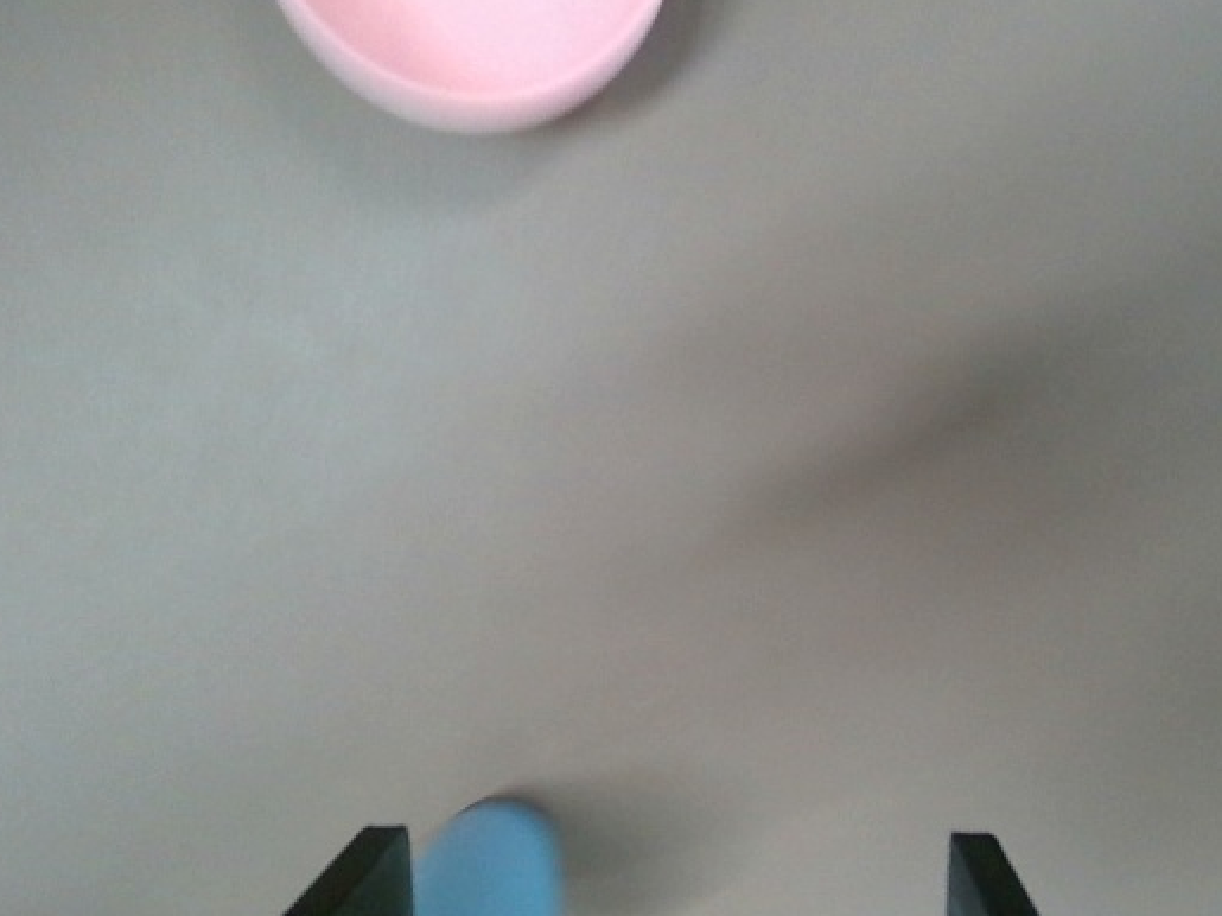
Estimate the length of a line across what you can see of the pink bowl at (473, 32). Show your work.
Real span ≈ 10.5 cm
Opposite edges: (300, 40), (644, 40)
Apparent span = 644 − 300 = 344 px
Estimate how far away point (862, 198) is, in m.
0.37
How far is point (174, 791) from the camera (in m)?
0.42
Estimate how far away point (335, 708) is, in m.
0.42
